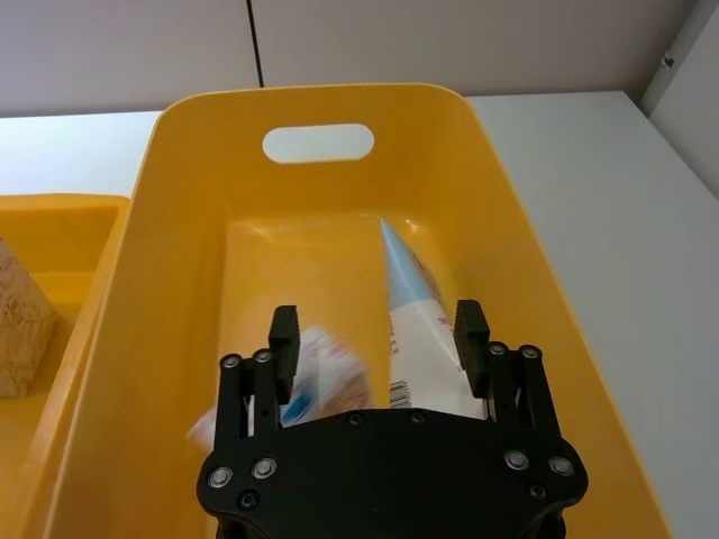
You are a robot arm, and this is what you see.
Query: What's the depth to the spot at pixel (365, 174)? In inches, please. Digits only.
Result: 13.9
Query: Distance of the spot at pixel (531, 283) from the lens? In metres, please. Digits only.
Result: 0.227
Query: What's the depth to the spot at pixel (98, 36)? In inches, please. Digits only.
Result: 16.1
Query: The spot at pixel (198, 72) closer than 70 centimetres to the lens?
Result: Yep.
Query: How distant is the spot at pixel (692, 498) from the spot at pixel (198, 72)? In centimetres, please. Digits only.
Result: 52.7
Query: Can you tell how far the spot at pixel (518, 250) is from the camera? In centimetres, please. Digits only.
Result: 24.0
